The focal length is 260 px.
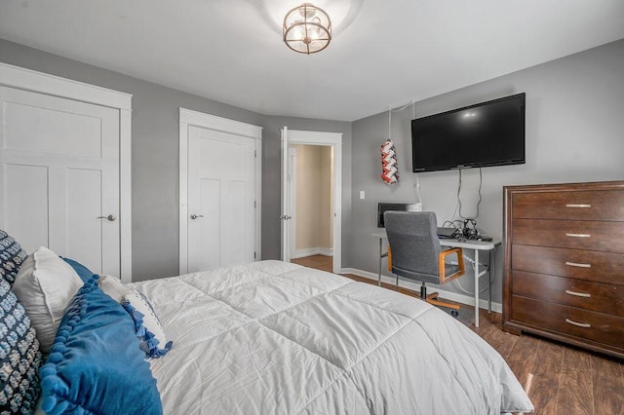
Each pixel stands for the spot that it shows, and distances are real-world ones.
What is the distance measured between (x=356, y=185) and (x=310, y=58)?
2099 millimetres

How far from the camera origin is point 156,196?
2.83m

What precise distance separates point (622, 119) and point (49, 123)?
466 cm

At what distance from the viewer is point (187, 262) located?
3041 millimetres

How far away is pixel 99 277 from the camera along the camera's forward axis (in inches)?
46.4

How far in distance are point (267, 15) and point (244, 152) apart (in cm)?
193

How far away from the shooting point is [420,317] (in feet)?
3.78

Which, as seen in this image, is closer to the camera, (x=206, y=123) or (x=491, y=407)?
(x=491, y=407)

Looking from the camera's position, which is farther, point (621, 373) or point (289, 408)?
point (621, 373)

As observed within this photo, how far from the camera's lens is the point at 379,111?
363cm

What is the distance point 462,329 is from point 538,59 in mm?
2565

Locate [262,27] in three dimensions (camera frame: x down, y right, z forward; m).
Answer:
(-1.29, -0.35, 1.89)

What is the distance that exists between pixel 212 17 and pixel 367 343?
2160 millimetres

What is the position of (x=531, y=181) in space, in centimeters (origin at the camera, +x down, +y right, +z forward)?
(-24, 208, 250)

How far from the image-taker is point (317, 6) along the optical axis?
1681 millimetres

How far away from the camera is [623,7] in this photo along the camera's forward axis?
172cm

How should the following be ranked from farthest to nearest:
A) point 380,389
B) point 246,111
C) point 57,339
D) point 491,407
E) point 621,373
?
point 246,111 > point 621,373 > point 491,407 > point 380,389 > point 57,339

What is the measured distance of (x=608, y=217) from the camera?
1841 millimetres

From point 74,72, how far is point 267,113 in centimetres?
201

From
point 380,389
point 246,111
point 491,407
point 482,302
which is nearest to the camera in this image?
point 380,389

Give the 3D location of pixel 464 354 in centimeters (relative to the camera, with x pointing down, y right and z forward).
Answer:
(60, 63, 109)

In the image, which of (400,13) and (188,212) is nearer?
(400,13)

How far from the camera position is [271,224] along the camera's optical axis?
150 inches
